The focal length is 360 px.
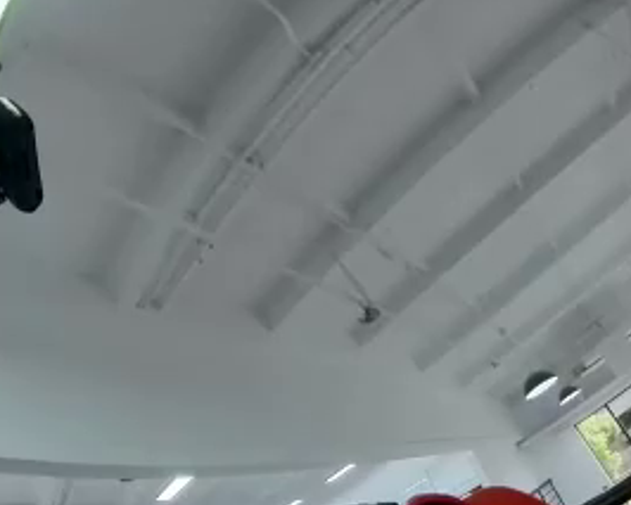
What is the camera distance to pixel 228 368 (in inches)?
124.90

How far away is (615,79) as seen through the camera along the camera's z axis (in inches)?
120.99

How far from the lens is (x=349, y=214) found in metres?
3.39

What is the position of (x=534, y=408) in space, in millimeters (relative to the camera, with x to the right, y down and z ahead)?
(4802, 3401, 6444)

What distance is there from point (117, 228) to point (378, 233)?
232.9 cm

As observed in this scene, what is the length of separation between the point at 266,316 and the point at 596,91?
4372 mm

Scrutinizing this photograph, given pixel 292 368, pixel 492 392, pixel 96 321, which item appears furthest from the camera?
pixel 492 392

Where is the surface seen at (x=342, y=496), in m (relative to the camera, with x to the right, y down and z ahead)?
(0.342, 4.712, 6.004)

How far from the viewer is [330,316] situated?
4211mm

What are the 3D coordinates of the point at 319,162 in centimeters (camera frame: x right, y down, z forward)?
(1.7, -71.8, 293.2)

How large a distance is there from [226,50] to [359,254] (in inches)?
89.41

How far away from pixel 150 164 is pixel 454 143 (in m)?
2.35

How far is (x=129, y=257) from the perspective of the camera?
2741 millimetres

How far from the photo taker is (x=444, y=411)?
517.5cm

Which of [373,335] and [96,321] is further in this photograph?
[373,335]

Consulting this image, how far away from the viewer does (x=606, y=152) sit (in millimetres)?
3695

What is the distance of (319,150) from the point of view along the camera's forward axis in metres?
2.86

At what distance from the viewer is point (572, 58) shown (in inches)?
110.64

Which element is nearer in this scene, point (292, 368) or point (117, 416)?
point (117, 416)

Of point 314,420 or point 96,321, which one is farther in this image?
point 314,420

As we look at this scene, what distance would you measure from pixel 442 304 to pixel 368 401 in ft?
5.72

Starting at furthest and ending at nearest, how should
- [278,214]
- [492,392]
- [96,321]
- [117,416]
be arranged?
[492,392] → [278,214] → [96,321] → [117,416]

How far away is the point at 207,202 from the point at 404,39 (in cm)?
177.8
